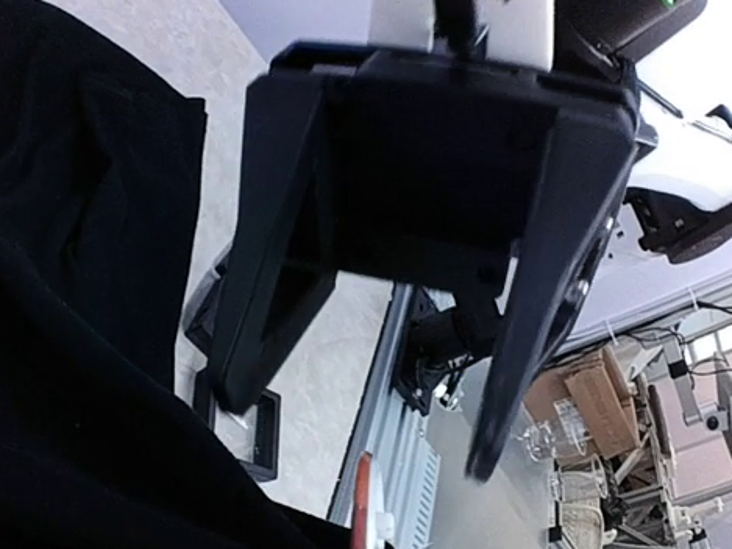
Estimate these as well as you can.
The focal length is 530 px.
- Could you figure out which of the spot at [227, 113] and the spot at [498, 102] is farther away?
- As for the spot at [227, 113] and the spot at [498, 102], the farther away is the spot at [227, 113].
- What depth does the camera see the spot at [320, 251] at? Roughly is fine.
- From the viewpoint of this photo, the spot at [320, 251] is 0.15 m away.
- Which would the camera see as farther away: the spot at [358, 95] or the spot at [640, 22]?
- Seen from the camera, of the spot at [358, 95] and the spot at [640, 22] the further one is the spot at [640, 22].
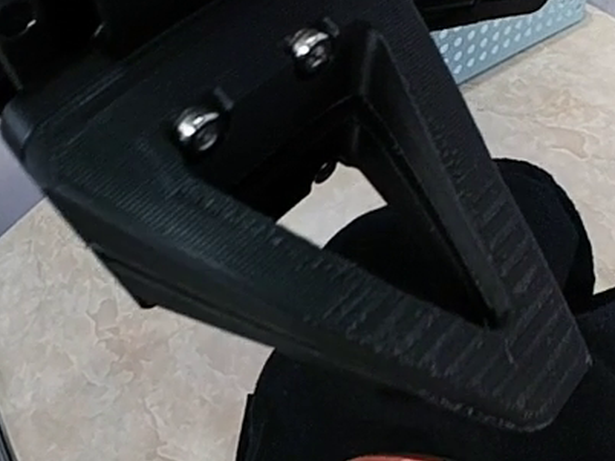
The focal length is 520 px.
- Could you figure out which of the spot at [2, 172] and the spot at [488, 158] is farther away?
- As for the spot at [2, 172] and the spot at [488, 158], the farther away is the spot at [2, 172].
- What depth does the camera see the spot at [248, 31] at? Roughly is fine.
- From the viewpoint of this photo, the spot at [248, 31] is 0.07 m away.
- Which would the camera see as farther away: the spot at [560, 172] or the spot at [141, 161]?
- Seen from the camera, of the spot at [560, 172] and the spot at [141, 161] the further one is the spot at [560, 172].
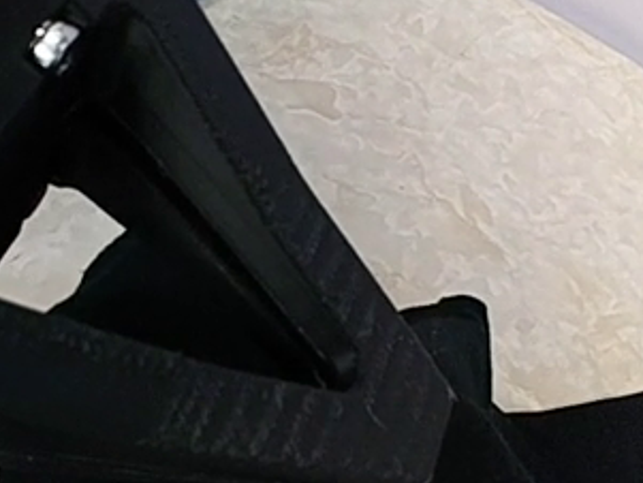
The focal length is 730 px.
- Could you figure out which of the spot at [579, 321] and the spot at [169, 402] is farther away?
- As for the spot at [579, 321] and the spot at [169, 402], the farther away is the spot at [579, 321].
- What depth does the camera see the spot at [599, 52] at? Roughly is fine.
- From the viewpoint of this photo, the spot at [599, 52] is 0.49 m away.
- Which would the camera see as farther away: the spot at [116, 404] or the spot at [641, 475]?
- Seen from the camera, of the spot at [116, 404] and the spot at [641, 475] the further one is the spot at [641, 475].
